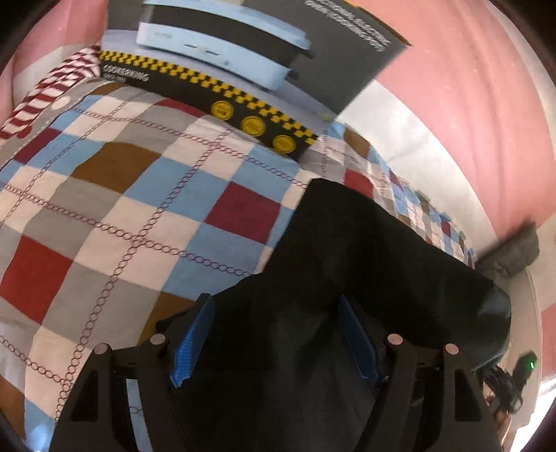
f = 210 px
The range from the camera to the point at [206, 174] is 0.225 m.
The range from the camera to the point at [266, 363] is 0.103 m.
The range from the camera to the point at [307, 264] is 0.132 m.
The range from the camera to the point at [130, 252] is 0.153 m.
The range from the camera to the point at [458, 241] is 0.565 m.
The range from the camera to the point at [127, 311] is 0.132 m.
